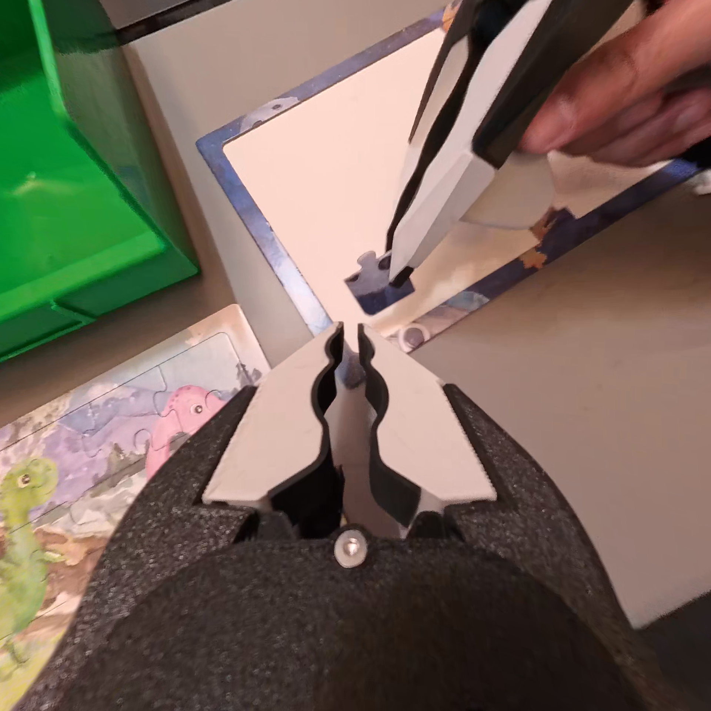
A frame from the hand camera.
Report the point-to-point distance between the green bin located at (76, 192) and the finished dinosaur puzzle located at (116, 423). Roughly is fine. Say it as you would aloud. Seventeen centimetres
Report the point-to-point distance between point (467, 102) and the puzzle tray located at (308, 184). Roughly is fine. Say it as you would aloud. Twelve centimetres
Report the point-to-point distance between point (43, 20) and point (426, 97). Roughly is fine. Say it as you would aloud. Fifteen centimetres
